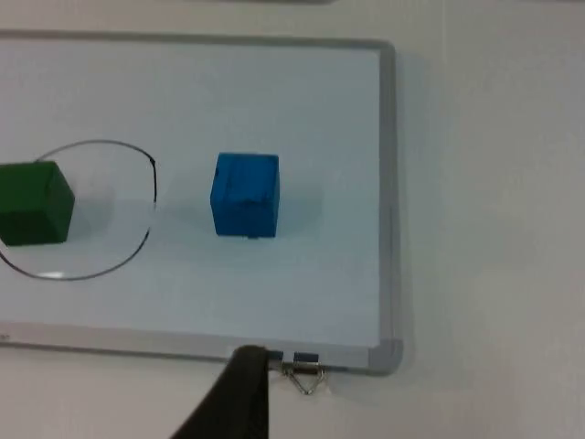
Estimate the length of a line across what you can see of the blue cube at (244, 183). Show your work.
True size ≈ 6.6 cm
Opposite edges: (243, 236), (246, 153)
Size in the image = √((246 - 243)² + (236 - 153)²) = 83 px
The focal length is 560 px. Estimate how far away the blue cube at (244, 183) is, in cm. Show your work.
Depth = focal length · true size / size in the image = 560 · 6.6 / 83 = 44.5 cm
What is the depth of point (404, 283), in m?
0.43
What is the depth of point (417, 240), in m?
0.45
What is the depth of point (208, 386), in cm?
38.5
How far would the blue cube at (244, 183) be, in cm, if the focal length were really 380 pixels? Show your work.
Depth = focal length · true size / size in the image = 380 · 6.6 / 83 = 30.2 cm
